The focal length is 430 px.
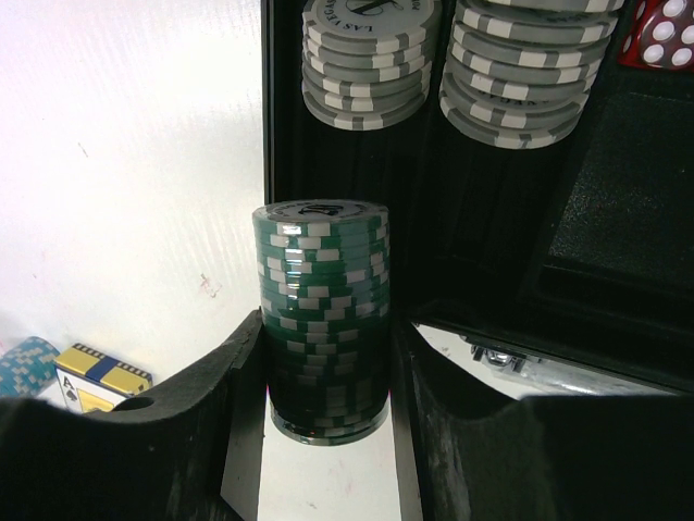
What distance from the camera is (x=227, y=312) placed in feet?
0.805

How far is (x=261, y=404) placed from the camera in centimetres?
10.5

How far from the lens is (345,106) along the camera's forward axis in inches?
4.70

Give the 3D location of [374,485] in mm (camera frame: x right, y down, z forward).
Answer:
(18, 150, 283)

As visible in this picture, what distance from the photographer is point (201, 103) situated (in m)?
0.186

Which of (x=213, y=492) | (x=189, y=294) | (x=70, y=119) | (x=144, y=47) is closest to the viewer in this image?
(x=213, y=492)

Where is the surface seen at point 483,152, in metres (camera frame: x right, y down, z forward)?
(0.047, -0.037, 0.146)

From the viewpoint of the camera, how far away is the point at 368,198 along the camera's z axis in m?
0.161

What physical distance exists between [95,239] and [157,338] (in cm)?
7.4

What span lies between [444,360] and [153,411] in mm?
61

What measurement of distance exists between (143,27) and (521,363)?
0.669 feet

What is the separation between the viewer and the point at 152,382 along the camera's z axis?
12.10 inches

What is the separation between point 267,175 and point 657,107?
0.126 metres

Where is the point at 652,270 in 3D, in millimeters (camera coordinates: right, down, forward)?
(110, 4, 151)

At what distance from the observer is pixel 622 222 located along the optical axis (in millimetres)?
146

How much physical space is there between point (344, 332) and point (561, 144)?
0.088 metres

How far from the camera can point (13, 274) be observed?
29.7 centimetres

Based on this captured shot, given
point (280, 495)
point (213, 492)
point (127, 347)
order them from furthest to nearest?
1. point (280, 495)
2. point (127, 347)
3. point (213, 492)

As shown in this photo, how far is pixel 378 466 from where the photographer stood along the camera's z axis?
0.271 m

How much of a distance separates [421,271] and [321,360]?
6.6cm

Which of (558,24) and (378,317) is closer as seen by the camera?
(558,24)

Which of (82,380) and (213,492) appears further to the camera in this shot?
(82,380)
